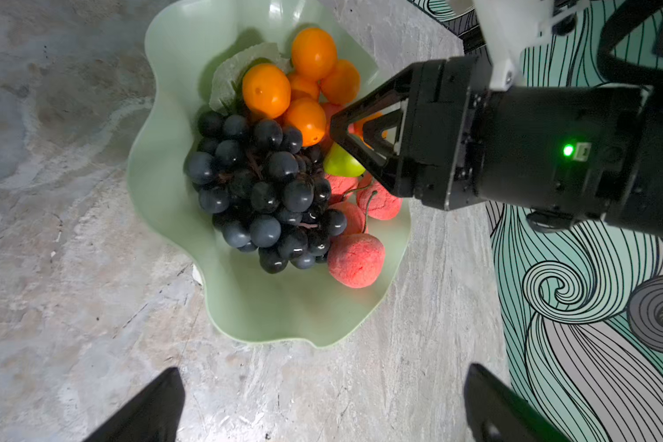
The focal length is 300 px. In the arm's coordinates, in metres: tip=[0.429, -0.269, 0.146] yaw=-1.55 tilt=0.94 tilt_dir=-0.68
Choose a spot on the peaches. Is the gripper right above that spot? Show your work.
Peaches: pixel (355, 260)
Spot straight below the gripper: (183, 326)
Gap right in the image ~ 0.085 m
Gap up in the image ~ 0.039 m
Image right, in the arm's axes = (cos(yaw), sin(yaw)) = (cos(-1.55), sin(-1.55)) = (0.021, -1.000)
Image up, in the arm's axes = (-sin(yaw), cos(yaw)) = (1.000, 0.021)
Move = gap right * image right + gap up * image up = 0.085 * (0.021, -1.000) + 0.039 * (1.000, 0.021) = (0.041, -0.084) m
Target = tip + move = (0.429, -0.269) + (0.041, -0.084) = (0.470, -0.353) m
Length of the move = sqrt(0.041**2 + (-0.084)**2) = 0.093 m
Lined up (within 0.02 m)? 0.093 >= 0.02, so no
